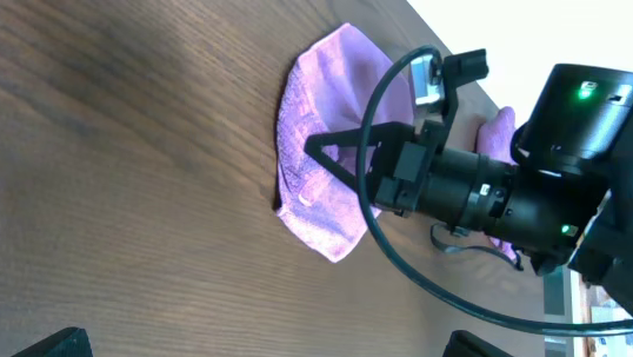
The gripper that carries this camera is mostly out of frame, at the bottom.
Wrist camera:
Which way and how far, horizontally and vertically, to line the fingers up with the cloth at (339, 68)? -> Right: 0.08 m and up: 0.03 m
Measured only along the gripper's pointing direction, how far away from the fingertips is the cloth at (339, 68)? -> 0.36 m
